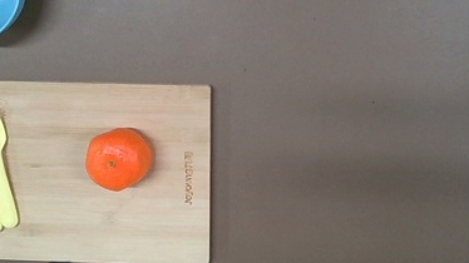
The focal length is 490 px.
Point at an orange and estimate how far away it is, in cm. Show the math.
Pixel: (121, 153)
Opposite edges: (88, 173), (148, 143)
Apparent size = √((148 - 88)² + (173 - 143)²) = 67 px
Actual size ≈ 7.8 cm
Distance = focal length · actual size / apparent size = 490 · 7.8 / 67 = 57.0 cm
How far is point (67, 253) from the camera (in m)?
0.64
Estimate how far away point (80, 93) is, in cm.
60.5
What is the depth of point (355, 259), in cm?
65.1
